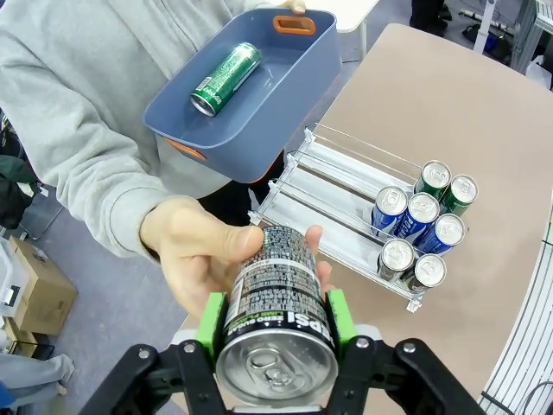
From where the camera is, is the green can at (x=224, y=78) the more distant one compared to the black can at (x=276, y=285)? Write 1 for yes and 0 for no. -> 1
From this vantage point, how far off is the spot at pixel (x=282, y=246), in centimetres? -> 16.8 cm.
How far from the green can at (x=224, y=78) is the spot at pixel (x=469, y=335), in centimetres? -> 63.5 cm.
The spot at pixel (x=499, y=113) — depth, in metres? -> 0.631 m.
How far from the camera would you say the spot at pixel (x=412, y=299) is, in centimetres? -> 52.0 cm.
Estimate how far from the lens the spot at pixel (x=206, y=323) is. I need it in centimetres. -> 11.9 cm.
